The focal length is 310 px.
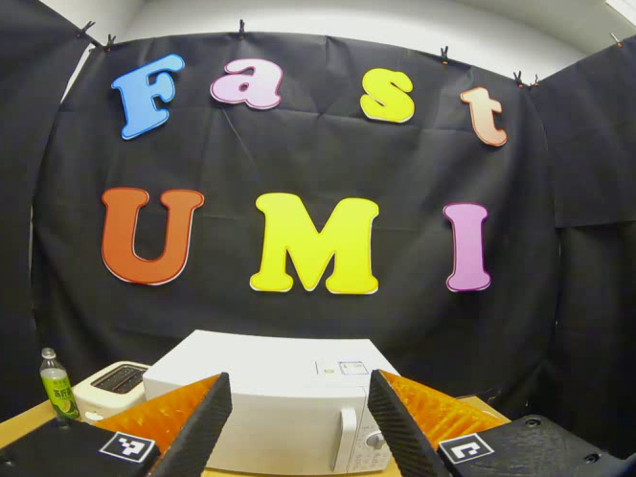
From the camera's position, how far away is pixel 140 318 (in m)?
0.68

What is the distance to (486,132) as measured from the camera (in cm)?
89.5

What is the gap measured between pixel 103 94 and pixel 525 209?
1.46 meters

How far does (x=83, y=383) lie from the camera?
0.36m

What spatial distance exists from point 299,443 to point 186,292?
52.0 centimetres

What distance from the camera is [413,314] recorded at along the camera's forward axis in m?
0.77

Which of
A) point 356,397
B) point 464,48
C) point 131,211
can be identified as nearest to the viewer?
point 356,397

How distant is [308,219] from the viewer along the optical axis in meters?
0.80

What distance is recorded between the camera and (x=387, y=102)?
0.88 m

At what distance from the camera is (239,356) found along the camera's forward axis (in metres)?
0.48

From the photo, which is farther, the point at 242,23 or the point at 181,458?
the point at 242,23

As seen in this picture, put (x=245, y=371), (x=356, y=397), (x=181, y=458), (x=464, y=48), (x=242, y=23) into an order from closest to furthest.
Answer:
1. (x=181, y=458)
2. (x=356, y=397)
3. (x=245, y=371)
4. (x=242, y=23)
5. (x=464, y=48)

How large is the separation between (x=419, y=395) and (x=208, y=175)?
78.9cm

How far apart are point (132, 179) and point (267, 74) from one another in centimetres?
54.6

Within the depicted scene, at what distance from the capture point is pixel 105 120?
0.71 meters

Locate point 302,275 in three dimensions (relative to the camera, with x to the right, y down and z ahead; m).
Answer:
(-0.040, 0.106, 0.770)

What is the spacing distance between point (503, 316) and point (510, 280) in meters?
0.13

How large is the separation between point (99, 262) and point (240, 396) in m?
0.61

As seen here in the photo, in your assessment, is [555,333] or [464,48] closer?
[555,333]

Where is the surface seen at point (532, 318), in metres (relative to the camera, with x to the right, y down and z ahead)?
(0.716, 0.300, 0.807)

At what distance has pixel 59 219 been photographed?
62.6 cm

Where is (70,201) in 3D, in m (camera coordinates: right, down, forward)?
(-0.689, -0.118, 0.644)
